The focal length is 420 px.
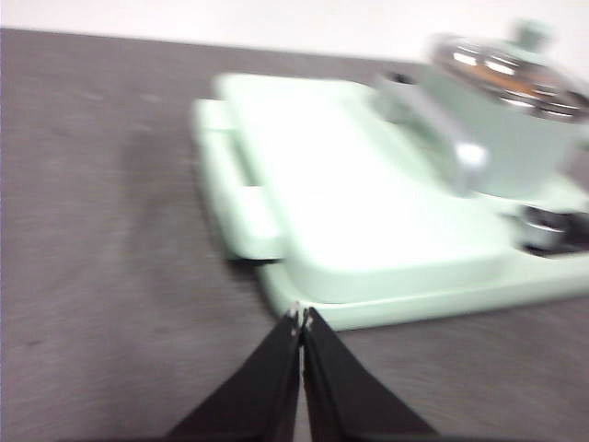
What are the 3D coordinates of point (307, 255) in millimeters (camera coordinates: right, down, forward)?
(4, 20, 239)

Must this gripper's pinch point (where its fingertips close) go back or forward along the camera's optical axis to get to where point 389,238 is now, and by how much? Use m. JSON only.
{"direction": "forward", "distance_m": 0.136}

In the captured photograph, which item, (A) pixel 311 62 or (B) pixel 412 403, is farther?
(A) pixel 311 62

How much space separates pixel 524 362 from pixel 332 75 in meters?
0.51

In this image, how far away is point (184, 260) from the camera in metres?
0.33

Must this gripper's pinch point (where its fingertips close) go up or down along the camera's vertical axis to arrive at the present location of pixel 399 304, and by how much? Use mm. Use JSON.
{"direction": "down", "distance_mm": 24}

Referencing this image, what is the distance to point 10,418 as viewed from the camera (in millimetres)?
220

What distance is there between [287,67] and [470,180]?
1.472 ft

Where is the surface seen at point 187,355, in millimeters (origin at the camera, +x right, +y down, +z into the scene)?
(-73, 86, 266)

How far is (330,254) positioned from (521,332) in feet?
0.65

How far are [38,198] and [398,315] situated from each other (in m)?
0.30

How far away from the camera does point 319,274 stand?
0.24 metres

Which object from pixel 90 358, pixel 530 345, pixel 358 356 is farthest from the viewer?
pixel 530 345

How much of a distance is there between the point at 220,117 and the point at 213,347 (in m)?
0.18

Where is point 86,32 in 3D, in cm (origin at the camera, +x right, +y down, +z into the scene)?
(-31.6, -27.7, 61.6)

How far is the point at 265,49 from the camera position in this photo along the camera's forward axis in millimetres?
710

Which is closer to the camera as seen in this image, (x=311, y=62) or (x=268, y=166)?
(x=268, y=166)

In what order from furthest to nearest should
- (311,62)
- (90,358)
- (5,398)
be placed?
(311,62) → (90,358) → (5,398)

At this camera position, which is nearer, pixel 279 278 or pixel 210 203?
pixel 279 278

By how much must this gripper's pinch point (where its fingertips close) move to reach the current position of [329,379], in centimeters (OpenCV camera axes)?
(0.5, 0.1, -4.1)

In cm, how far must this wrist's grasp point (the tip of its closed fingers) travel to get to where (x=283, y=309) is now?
14.4

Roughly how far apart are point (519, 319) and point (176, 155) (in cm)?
35.2

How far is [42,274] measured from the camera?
291 millimetres

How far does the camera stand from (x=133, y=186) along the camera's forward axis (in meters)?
0.38

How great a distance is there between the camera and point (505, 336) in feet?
1.08

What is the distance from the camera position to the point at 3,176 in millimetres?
356

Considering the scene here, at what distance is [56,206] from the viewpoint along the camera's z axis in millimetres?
342
